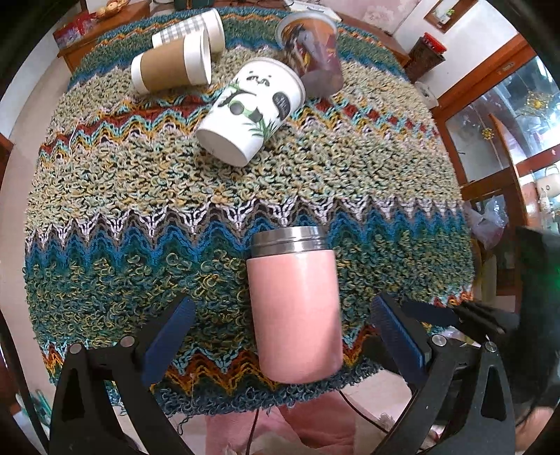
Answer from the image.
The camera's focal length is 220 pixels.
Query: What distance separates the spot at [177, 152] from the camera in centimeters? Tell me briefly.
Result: 17.6cm from the camera.
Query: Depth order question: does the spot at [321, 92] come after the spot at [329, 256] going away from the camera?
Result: yep
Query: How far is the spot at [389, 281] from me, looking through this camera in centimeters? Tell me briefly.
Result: 20.6cm, roughly.
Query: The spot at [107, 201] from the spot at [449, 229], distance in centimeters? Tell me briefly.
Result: Just about 42.4cm.
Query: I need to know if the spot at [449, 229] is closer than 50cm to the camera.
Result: yep
